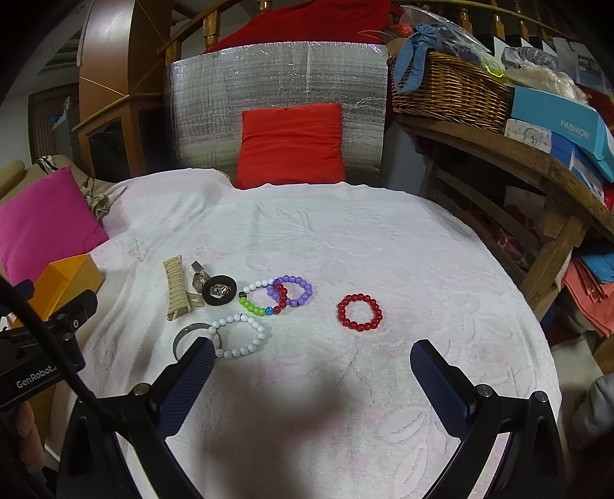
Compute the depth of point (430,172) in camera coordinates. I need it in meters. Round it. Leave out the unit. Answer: 0.94
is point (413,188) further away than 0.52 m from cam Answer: Yes
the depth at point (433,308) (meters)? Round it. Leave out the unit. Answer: 0.29
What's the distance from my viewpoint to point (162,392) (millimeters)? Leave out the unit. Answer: 62
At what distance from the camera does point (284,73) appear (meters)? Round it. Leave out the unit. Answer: 0.72
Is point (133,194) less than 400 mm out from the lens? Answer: No
